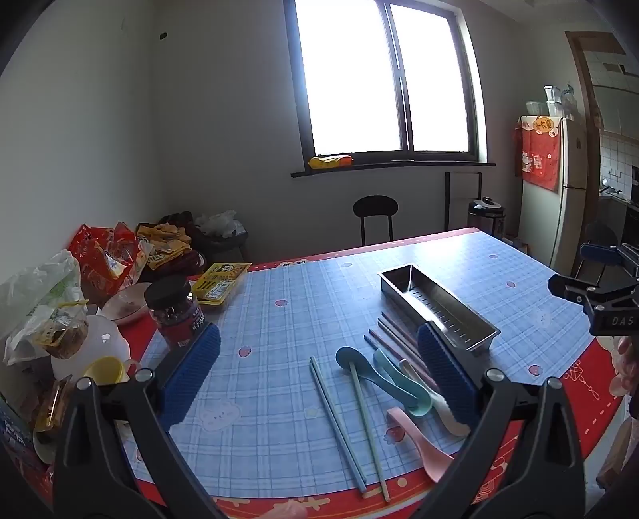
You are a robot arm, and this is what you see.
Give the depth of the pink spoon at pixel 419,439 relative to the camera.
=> 20.9 centimeters
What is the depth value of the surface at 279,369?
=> 36.7 centimeters
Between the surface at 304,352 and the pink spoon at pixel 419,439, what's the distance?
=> 24.3 centimeters
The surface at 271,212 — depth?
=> 138.9 centimeters
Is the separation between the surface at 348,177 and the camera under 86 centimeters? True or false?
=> False
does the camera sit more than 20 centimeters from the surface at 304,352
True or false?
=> True
